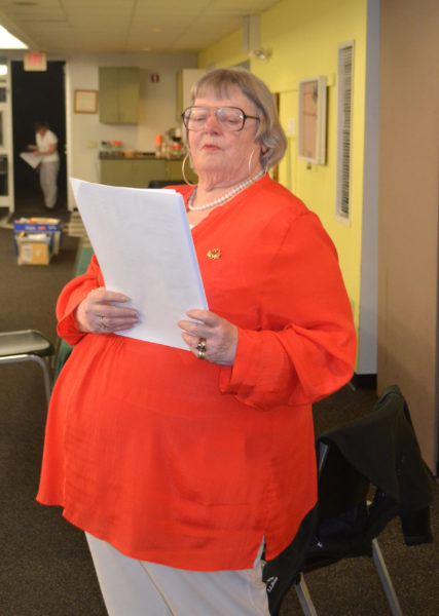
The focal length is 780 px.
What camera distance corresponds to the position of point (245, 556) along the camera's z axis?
5.30 feet

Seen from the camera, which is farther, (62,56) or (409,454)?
(62,56)

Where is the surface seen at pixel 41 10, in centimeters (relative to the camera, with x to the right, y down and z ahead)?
(-182, -305, 804)

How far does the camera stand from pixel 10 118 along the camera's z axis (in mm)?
14039

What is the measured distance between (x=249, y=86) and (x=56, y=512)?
2355 mm

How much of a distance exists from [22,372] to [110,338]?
3939 mm

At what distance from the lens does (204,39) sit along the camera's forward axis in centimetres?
1122

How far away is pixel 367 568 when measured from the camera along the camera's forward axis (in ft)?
9.81

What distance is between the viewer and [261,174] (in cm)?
176

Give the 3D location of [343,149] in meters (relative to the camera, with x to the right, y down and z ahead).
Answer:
(0.86, -1.10, 5.41)

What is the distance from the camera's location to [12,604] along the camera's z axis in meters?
2.78

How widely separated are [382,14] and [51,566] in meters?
3.49

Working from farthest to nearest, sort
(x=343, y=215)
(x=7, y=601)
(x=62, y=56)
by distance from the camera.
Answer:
(x=62, y=56) → (x=343, y=215) → (x=7, y=601)

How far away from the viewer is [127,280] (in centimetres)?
161

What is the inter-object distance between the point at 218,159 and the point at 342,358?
53cm

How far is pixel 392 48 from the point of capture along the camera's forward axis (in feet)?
14.2

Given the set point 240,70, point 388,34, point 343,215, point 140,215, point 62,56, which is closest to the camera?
point 140,215

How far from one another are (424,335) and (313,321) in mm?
2454

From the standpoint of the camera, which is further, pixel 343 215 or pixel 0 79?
pixel 0 79

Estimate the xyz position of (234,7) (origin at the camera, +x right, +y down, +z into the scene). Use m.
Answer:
(0.15, -2.99, 7.80)

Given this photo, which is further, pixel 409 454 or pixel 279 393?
pixel 409 454

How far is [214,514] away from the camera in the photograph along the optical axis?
5.24 feet

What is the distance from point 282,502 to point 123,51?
13.0m
